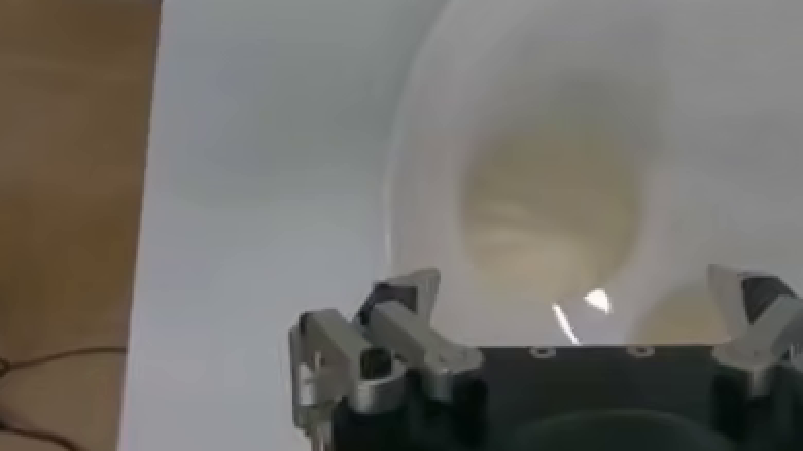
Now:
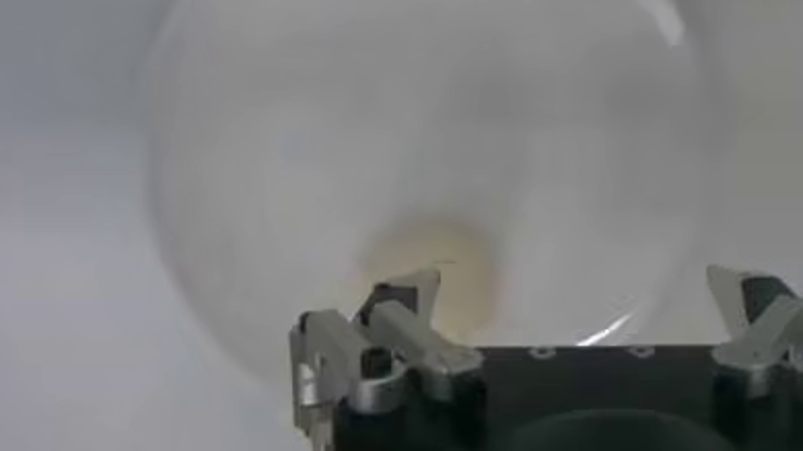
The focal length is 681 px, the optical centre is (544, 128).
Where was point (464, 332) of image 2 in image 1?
hidden
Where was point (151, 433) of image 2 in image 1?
out of view
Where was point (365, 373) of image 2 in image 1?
on the gripper
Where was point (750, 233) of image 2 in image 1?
out of view
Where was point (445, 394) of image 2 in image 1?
on the gripper
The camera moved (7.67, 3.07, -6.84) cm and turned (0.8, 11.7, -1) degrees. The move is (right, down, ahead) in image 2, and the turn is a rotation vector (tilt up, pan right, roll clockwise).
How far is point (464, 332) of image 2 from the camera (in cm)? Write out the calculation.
In image 1: hidden, so can't triangulate
Depth ≈ 40.3 cm
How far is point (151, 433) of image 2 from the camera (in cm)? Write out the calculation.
In image 1: out of view, so can't triangulate
Depth ≈ 35.7 cm
